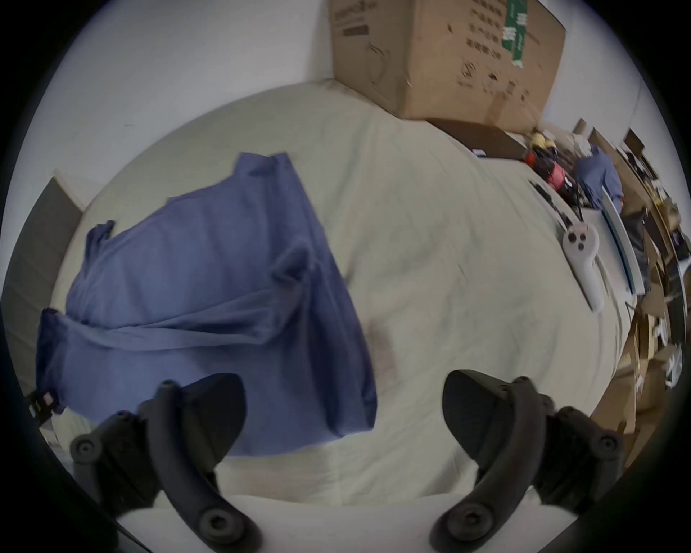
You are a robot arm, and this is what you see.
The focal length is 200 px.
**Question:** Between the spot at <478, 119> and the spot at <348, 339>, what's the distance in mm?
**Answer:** ~587 millimetres.

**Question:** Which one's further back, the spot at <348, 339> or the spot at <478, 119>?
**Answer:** The spot at <478, 119>.

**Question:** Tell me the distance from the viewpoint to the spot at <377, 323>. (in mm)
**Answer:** ~154 millimetres.

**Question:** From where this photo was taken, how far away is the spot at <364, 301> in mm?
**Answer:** ~162 millimetres.

